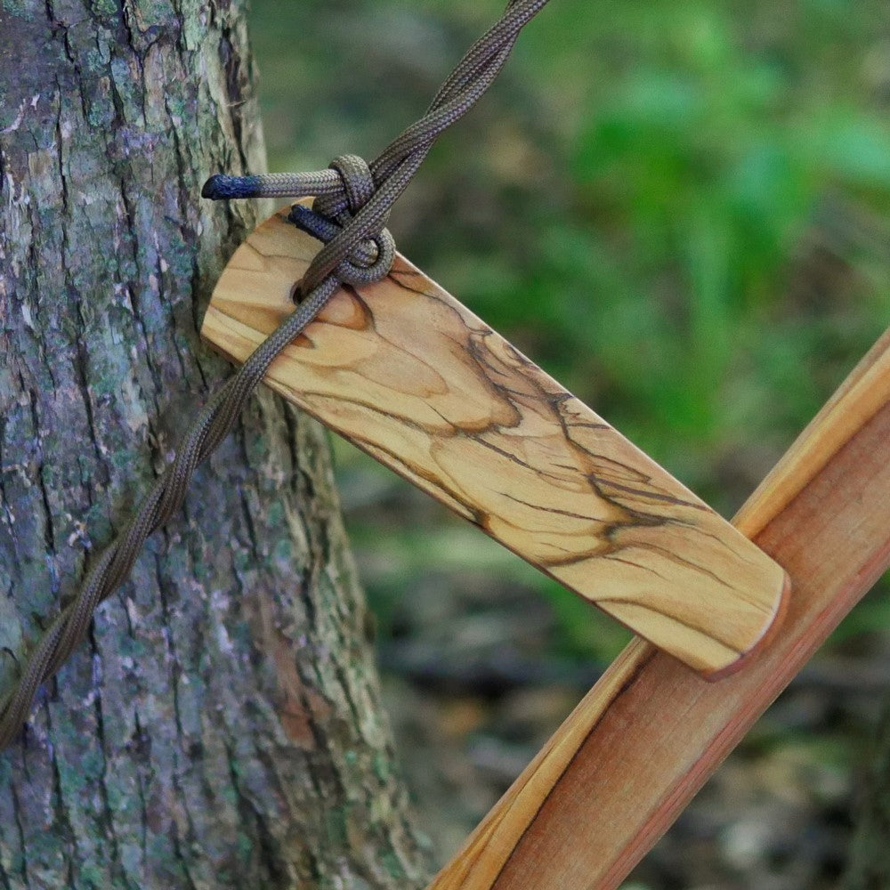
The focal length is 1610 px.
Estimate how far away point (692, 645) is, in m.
0.258
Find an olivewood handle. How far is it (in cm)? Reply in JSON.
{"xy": [505, 450], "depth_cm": 26.3}
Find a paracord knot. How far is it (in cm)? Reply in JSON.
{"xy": [346, 212], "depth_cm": 25.9}
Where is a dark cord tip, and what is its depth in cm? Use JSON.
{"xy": [229, 187], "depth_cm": 25.0}
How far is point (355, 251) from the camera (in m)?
0.258
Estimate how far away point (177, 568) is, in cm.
29.2
